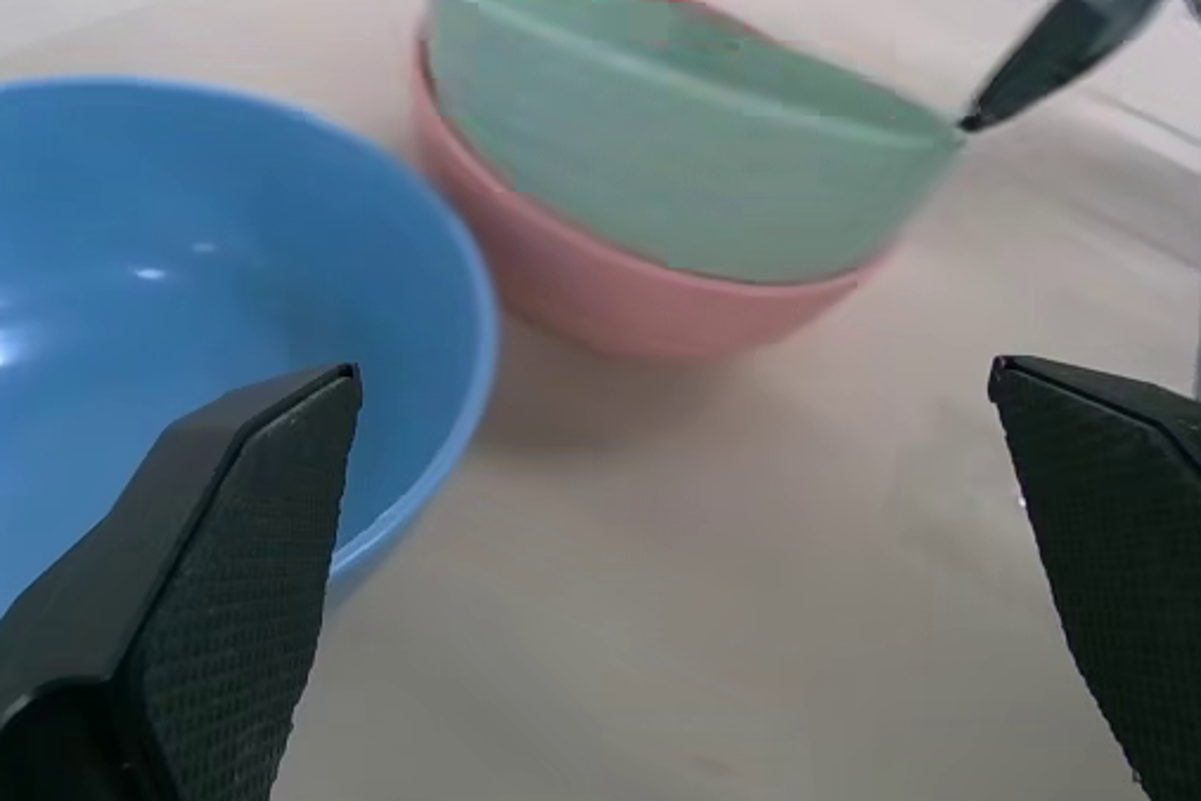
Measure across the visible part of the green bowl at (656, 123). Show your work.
True size ≈ 11.5 cm
Edge pixels: (431, 23), (896, 230)
Size in pixels = sqrt((896 - 431)^2 + (230 - 23)^2) = 509 px
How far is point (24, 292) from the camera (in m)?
0.202
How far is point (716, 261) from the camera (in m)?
0.201
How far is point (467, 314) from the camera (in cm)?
18.6
